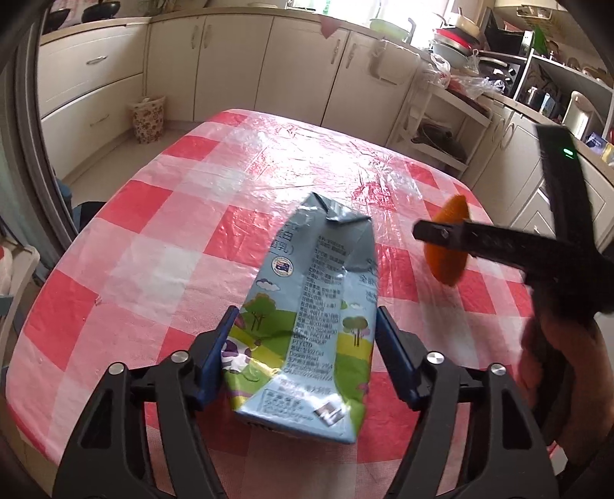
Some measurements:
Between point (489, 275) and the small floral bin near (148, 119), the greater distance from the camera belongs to the small floral bin near (148, 119).
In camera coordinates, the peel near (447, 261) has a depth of 16.2 centimetres.
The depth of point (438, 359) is 6.9 centimetres.
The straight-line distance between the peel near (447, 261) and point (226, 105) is 130.4 centimetres.
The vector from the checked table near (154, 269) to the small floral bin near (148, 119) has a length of 129.7 centimetres.
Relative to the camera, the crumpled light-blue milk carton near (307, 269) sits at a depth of 10.8 centimetres.
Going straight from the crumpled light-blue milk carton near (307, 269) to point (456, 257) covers 12.8 centimetres.
